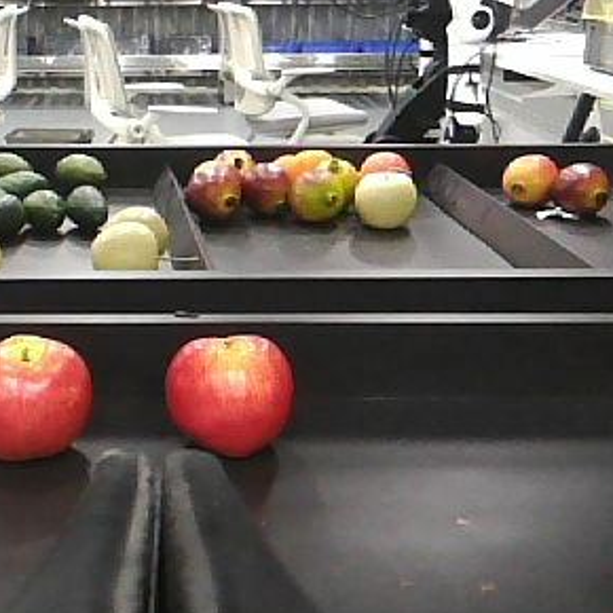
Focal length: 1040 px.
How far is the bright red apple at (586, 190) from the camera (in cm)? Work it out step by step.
True size ≈ 7.0 cm
Edges: (559, 175), (605, 201)
Size in pixels = √((605 − 559)² + (201 − 175)²) = 53 px
Distance = focal length × true size / size in pixels = 1040 × 7.0 / 53 = 137.4 cm
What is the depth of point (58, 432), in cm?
77.7
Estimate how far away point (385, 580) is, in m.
0.642
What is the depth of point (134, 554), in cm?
9.2
